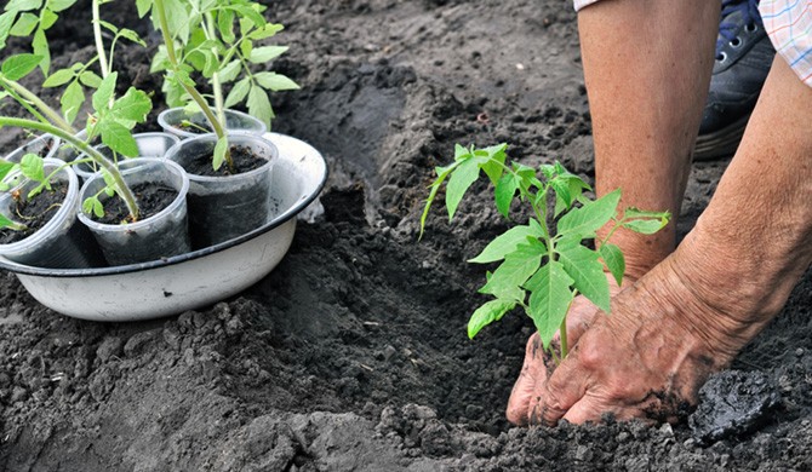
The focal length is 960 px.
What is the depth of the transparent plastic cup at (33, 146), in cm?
265.4
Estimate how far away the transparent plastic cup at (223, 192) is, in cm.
249.6
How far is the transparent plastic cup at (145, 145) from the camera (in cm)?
269.5
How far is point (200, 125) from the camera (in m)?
2.781
